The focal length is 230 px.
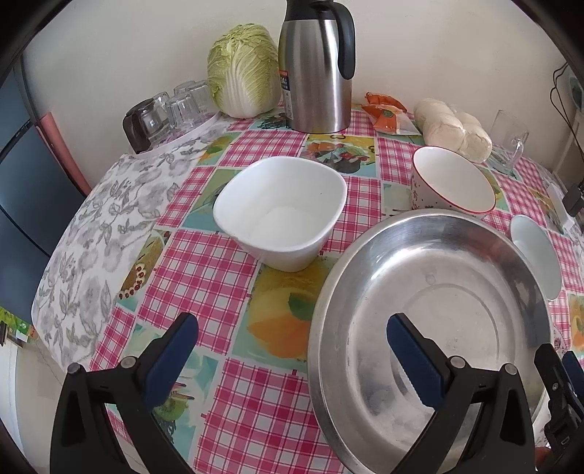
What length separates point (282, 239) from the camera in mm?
239

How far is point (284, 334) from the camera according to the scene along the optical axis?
18.6 cm

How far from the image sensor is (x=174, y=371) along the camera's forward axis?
7.4 cm

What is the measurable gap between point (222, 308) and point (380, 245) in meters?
0.153

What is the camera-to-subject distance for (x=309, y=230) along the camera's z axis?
0.240m

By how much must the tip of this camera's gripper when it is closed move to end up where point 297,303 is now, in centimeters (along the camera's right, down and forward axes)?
(0.6, 1.5, 7.0)

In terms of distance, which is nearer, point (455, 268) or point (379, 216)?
point (455, 268)

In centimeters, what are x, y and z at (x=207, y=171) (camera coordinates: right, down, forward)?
(-13.2, -12.4, 32.3)

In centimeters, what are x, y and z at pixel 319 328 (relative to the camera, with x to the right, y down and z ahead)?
(1.7, 4.8, 13.0)

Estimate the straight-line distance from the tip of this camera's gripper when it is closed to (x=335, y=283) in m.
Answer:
0.035

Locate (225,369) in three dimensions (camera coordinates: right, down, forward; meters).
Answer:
(-0.058, 0.105, 0.170)

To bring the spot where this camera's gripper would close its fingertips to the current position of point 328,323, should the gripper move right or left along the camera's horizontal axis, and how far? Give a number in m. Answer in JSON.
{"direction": "right", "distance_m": 0.024}

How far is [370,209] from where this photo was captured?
251mm

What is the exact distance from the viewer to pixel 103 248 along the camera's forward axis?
26.7 cm

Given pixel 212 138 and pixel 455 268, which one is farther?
pixel 212 138

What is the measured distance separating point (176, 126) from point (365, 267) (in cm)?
48.8

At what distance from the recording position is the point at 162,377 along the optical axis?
65 millimetres

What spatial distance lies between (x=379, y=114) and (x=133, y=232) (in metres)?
0.454

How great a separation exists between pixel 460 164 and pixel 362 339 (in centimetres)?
25.1

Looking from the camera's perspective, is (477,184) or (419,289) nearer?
(419,289)

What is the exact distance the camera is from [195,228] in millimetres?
262

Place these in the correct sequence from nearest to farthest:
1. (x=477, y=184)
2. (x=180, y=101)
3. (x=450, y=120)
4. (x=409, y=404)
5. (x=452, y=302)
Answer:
(x=409, y=404), (x=452, y=302), (x=477, y=184), (x=450, y=120), (x=180, y=101)

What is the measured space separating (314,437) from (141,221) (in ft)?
1.143

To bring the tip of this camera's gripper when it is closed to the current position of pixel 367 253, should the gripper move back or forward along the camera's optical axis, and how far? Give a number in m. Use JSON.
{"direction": "forward", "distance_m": 0.030}

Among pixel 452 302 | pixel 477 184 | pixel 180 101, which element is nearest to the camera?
pixel 452 302

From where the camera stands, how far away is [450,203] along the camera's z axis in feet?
0.553

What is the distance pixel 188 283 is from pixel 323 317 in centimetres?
15.7
